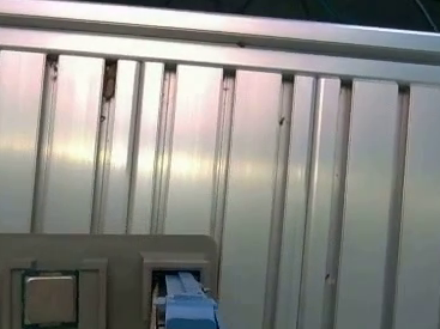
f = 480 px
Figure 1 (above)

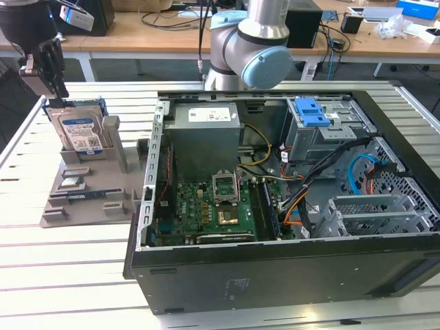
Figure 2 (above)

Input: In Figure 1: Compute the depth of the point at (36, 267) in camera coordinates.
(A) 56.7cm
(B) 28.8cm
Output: (B) 28.8cm
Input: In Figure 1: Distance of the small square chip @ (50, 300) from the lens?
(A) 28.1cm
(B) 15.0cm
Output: (A) 28.1cm
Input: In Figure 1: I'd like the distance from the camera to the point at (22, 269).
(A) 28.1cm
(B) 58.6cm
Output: (A) 28.1cm
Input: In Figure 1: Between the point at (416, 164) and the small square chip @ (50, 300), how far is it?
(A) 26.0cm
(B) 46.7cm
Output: (A) 26.0cm
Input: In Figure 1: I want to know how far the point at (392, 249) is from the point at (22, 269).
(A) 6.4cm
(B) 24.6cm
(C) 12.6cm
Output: (B) 24.6cm
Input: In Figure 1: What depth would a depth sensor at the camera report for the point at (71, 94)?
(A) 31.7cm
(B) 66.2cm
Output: (A) 31.7cm
